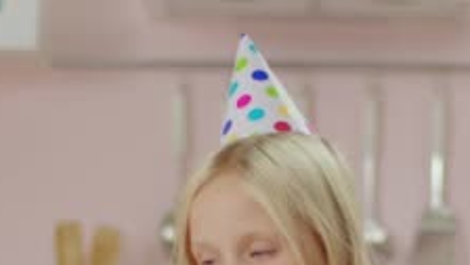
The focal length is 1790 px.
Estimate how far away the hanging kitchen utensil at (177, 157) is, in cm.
331.2
